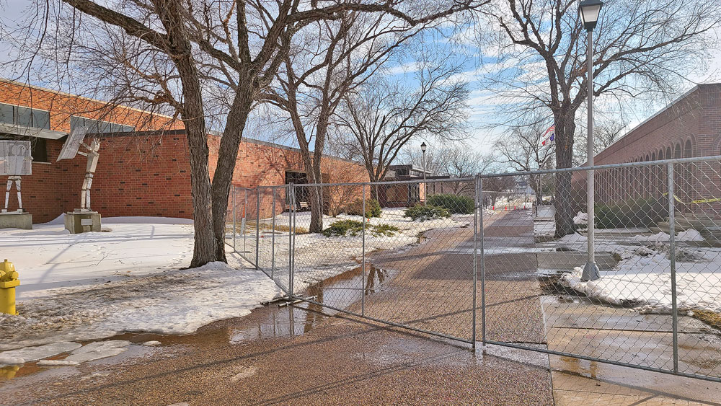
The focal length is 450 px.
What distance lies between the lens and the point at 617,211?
62.5ft

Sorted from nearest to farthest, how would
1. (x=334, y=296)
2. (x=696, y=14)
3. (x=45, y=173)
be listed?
(x=334, y=296) → (x=696, y=14) → (x=45, y=173)

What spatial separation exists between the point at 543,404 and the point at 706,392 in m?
1.37

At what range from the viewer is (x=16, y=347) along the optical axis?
502 centimetres

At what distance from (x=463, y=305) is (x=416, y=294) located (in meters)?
1.00

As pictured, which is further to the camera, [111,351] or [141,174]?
[141,174]

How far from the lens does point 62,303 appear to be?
6.69 m

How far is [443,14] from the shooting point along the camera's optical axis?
32.0 ft

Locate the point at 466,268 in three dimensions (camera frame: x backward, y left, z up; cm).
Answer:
(-1057, -250, -154)

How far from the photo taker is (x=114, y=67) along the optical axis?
816 centimetres

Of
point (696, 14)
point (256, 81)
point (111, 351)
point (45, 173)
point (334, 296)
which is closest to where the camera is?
point (111, 351)

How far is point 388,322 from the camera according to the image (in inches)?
225

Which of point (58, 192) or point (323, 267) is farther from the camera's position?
point (58, 192)

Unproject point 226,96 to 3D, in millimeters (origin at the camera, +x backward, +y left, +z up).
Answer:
(-13852, 4135, 3282)

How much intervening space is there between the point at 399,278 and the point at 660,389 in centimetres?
581

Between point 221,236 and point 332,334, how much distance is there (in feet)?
16.6

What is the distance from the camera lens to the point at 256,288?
313 inches

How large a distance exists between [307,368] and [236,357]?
83 centimetres

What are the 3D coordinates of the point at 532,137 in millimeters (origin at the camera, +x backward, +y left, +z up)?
(-52344, -19983, 7625)

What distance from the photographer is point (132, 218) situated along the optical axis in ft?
59.1

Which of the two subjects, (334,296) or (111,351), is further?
(334,296)

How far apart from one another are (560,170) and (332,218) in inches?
648

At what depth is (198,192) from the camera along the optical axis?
9.32 metres
